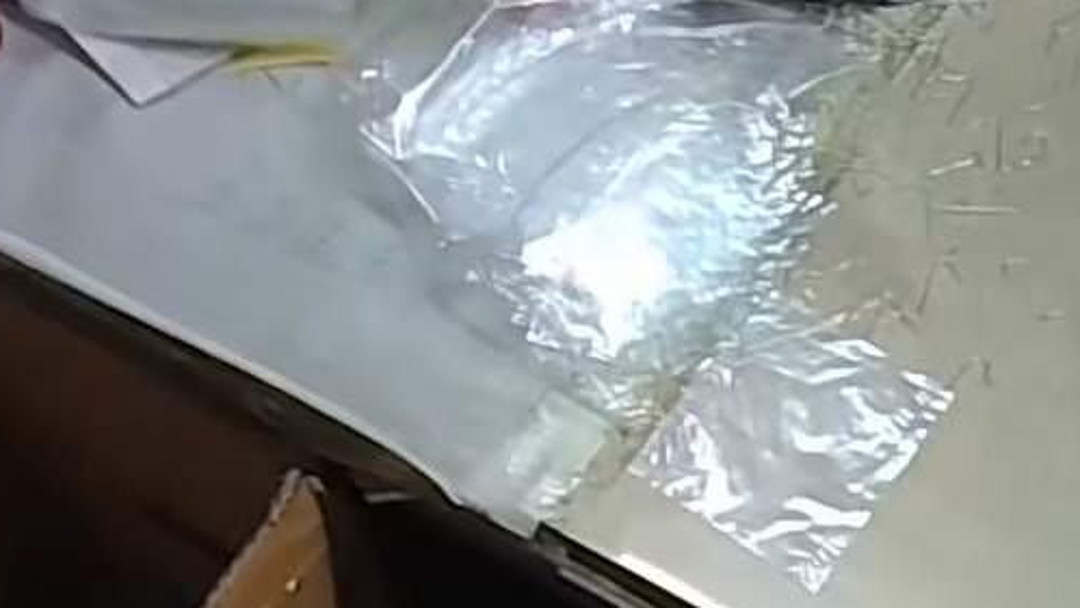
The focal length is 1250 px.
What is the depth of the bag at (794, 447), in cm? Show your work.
Endpoints: (865, 340), (731, 541)
Physical size ≈ 9.0 cm
Size in the image = √((865 - 731)² + (541 - 340)²) = 242 px
Distance = focal length · physical size / size in the image = 1250 · 9.0 / 242 = 46.5 cm
